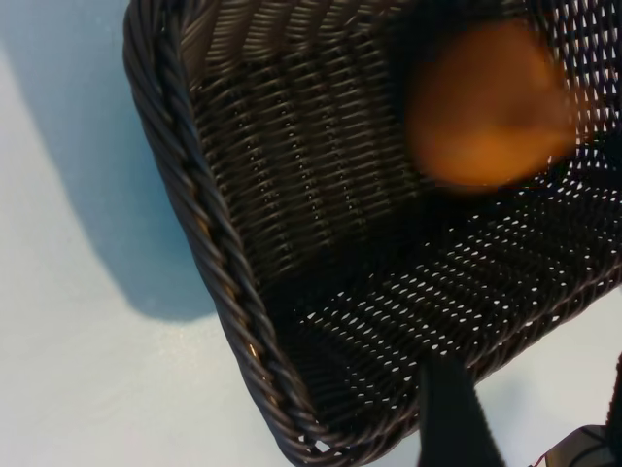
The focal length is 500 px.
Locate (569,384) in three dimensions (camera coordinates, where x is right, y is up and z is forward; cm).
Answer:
(25.1, -16.4, 50.5)

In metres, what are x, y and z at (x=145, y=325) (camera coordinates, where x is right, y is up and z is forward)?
(-0.087, -0.053, 0.256)

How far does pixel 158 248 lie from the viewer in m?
0.252

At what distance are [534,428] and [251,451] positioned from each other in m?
0.309

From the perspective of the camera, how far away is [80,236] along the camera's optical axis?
0.757ft

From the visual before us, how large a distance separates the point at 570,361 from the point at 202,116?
1.443ft

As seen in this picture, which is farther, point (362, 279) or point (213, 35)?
point (362, 279)

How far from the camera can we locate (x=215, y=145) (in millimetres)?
242

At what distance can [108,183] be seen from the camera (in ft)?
0.761

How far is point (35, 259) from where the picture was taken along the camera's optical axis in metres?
0.222

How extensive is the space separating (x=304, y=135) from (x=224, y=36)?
6.9cm

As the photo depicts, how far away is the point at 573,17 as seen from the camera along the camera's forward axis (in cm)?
33.8

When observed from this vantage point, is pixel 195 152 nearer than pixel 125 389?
Yes

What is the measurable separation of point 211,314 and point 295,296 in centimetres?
4.8

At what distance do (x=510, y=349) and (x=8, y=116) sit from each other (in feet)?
0.832

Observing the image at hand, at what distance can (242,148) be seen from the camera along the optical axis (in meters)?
0.249

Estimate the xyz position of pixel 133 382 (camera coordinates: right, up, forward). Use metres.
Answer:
(-0.094, -0.083, 0.259)

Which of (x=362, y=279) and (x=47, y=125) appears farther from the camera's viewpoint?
(x=362, y=279)

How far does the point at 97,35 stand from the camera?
0.218 meters

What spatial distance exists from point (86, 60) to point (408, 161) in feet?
0.601

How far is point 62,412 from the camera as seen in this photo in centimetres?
24.3
